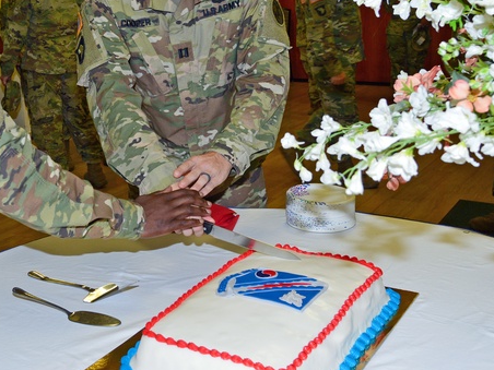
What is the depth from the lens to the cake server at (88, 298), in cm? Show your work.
Opposite edges: (28, 275), (120, 289)
Real size parallel to the image plane ~ 17.5 cm
Size in the image = sqrt((120 - 28)**2 + (289 - 275)**2) = 93 px
Focal length ~ 740 px
Depth = focal length * real size / size in the image = 740 * 17.5 / 93 = 139.2 cm
